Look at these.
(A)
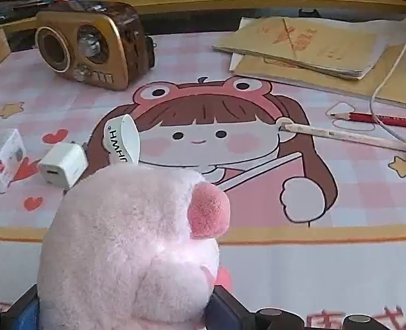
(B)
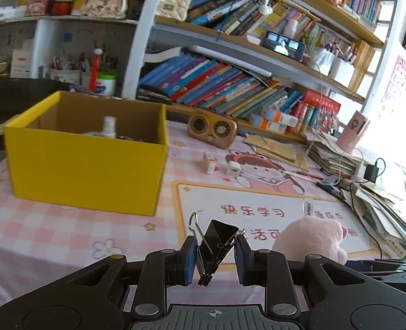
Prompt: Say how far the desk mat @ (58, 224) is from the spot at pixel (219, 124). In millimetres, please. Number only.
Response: 491

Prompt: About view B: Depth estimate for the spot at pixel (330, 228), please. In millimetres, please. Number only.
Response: 204

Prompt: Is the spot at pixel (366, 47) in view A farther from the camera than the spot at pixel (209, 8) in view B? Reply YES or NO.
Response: NO.

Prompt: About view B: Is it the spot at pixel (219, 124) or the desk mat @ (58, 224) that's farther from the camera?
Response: spot at pixel (219, 124)

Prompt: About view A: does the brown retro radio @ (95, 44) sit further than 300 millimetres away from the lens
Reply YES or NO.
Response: YES.

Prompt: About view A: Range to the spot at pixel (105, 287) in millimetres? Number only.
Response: 110

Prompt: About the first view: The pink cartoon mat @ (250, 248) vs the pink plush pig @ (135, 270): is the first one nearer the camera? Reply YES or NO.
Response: NO.

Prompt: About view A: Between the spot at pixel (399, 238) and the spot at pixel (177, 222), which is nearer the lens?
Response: spot at pixel (177, 222)

